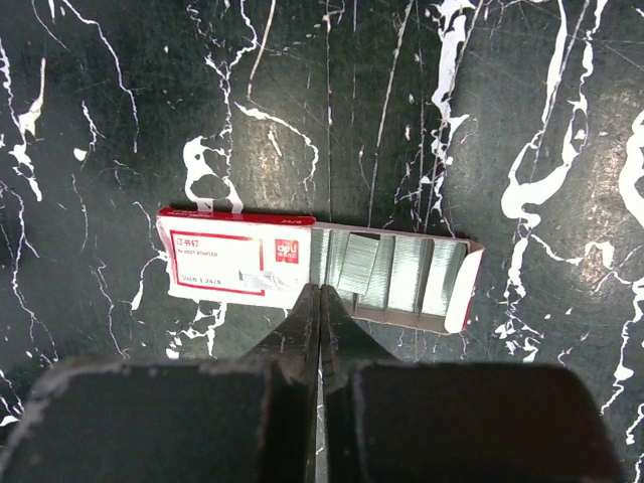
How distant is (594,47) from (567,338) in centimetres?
11.3

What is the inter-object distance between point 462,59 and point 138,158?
0.447ft

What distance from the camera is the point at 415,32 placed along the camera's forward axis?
13.5cm

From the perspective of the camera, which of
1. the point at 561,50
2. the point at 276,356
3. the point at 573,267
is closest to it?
the point at 276,356

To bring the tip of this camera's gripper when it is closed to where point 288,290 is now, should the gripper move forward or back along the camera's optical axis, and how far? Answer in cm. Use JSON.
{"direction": "forward", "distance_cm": 1.9}

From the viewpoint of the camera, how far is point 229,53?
148mm

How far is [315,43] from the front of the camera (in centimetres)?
14.2

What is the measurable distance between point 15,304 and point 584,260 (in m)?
0.282

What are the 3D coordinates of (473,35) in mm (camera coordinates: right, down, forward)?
(50, -71, 133)

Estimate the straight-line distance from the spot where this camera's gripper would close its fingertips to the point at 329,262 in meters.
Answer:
0.019

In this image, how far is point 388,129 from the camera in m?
0.149

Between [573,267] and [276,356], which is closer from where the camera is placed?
[276,356]

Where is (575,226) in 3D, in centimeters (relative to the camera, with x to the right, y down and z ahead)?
(9.6, -0.7, 15.0)

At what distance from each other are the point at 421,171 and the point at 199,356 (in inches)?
5.71

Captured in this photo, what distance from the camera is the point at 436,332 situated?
0.554 feet

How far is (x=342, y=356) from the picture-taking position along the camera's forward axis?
81 millimetres

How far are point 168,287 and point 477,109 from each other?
6.22 inches

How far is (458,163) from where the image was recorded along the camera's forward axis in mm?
149

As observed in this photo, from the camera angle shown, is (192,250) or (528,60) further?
(192,250)

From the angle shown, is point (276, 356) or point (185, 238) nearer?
point (276, 356)

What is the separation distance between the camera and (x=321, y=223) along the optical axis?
0.163 metres

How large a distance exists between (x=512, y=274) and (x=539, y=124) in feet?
0.194

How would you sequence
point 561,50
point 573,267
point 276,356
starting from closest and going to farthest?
point 276,356, point 561,50, point 573,267

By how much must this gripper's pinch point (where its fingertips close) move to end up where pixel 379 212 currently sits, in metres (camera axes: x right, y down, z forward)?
(0.024, -0.033, 0.012)

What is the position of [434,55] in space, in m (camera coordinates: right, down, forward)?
(0.038, -0.067, 0.137)

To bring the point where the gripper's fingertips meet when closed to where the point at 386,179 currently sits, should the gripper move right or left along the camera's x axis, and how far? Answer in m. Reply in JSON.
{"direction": "right", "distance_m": 0.026}

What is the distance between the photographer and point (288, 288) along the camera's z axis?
0.168 meters
